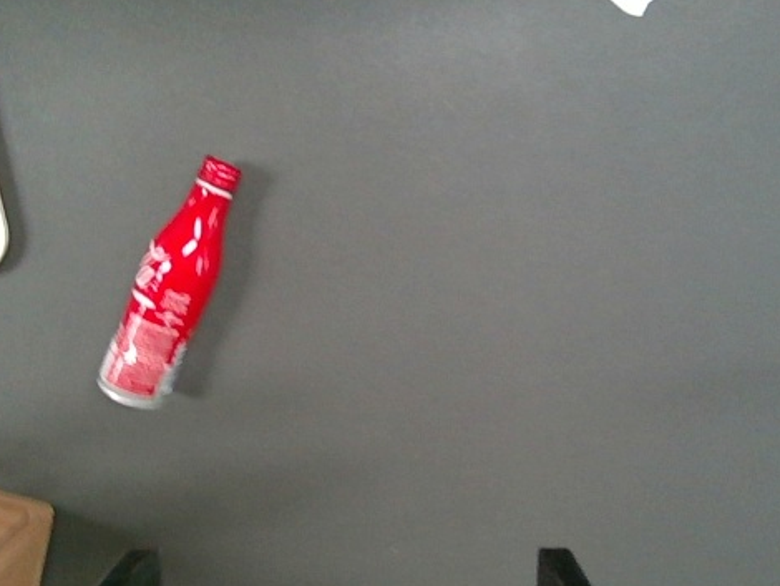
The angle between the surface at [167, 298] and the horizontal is 4 deg.
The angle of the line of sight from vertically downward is 9 deg.
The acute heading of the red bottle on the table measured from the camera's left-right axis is 65 deg.
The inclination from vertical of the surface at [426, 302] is 90 deg.
